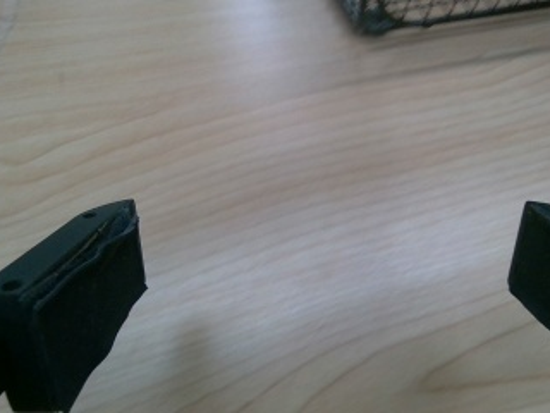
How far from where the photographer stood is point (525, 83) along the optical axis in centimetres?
17.3

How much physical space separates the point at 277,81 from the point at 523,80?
11.8cm

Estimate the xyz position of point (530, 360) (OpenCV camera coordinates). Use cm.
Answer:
(7.9, 4.8, 11.2)

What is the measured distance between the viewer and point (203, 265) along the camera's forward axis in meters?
0.13

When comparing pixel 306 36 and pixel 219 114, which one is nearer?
pixel 219 114

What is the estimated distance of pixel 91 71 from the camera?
0.19 meters

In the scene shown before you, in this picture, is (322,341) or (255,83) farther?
(255,83)

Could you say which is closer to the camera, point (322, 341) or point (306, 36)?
point (322, 341)

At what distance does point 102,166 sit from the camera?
0.16 meters

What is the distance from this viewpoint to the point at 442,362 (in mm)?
113

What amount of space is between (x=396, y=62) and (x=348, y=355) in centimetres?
14.1

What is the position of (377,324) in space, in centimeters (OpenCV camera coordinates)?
(3.3, 3.8, 12.0)

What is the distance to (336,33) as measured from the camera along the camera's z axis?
0.20 meters

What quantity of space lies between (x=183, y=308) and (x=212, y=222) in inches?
1.29

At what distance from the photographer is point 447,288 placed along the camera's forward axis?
0.12 m

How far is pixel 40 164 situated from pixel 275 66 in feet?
0.37

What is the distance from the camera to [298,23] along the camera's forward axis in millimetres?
202
